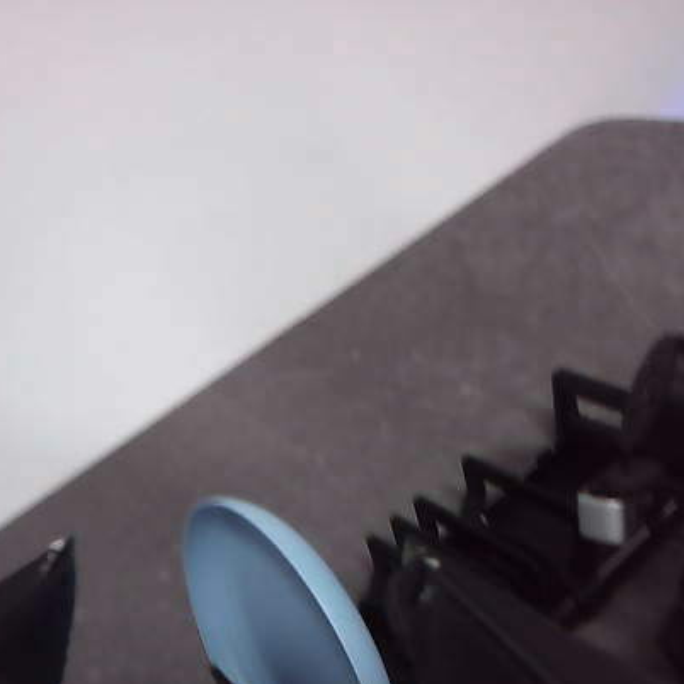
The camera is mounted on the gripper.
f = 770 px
In its own frame, the gripper should go toward the light blue plate at [302, 655] by 3.9 cm to the right and 23.2 cm down.
Along where the gripper points, the separation between its tips and the light blue plate at [302, 655] is 27.1 cm.
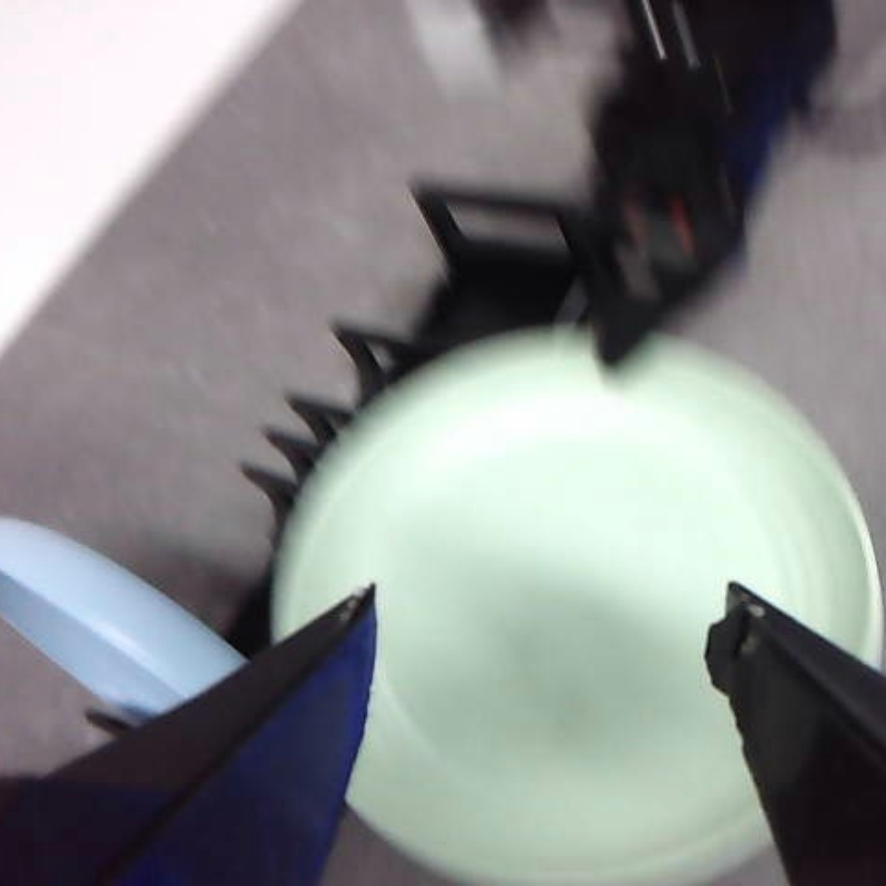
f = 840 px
In its own frame, the gripper should go toward the blue plate at [74, 619] by 16.1 cm to the left and 8.4 cm down.
Along where the gripper points, the separation between its tips and the green plate at [573, 598] is 17.0 cm.
